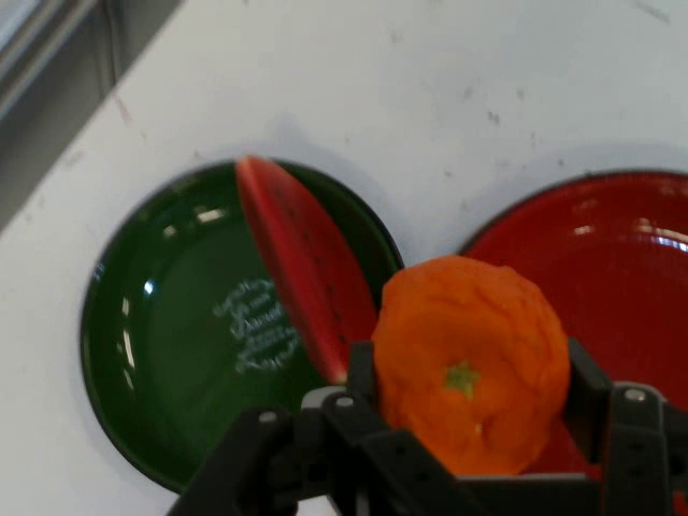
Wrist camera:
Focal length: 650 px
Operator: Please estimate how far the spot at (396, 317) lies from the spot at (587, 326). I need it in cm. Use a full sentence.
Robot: Going straight from the spot at (396, 317) to the spot at (587, 326) covers 26.9 centimeters.
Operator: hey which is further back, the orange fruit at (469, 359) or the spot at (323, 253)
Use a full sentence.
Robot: Comparing the spot at (323, 253) and the orange fruit at (469, 359), the more distant object is the spot at (323, 253).
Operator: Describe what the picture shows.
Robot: A black gripper holds an orange, mandarin-like fruit above a white surface with a red dish and a green dish that has a red wedge-shaped piece in it.
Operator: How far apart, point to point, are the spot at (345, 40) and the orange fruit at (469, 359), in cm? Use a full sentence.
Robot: The vector from the spot at (345, 40) to the orange fruit at (469, 359) has a length of 37.5 centimeters.
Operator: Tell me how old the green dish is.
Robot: I can't tell the green dish's age from this photo.
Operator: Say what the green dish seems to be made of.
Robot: Glazed ceramic or enamel
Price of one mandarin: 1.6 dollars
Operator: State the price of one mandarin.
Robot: 1.6 dollars
